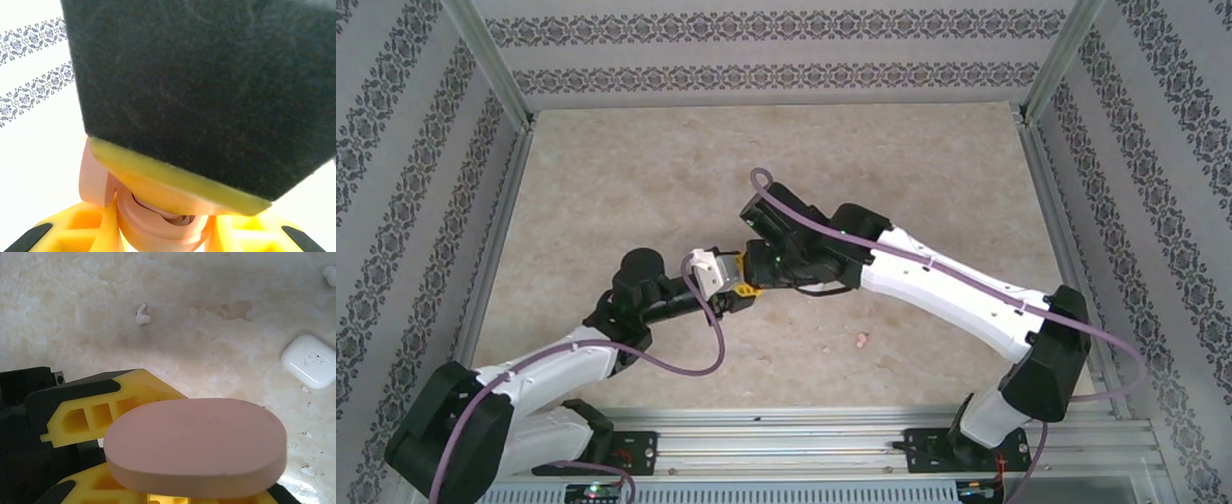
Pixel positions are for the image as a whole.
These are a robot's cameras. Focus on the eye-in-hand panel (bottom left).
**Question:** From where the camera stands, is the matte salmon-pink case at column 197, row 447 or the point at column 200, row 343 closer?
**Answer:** The matte salmon-pink case at column 197, row 447.

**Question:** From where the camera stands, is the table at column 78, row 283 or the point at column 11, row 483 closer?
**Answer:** The point at column 11, row 483.

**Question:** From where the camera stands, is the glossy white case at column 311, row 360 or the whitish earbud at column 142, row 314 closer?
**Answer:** The glossy white case.

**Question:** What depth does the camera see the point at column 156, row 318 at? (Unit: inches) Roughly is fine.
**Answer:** About 12 in.

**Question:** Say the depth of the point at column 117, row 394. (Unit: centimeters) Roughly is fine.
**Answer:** About 9 cm.

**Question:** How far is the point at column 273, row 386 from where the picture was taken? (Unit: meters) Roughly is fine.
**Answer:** About 0.26 m.

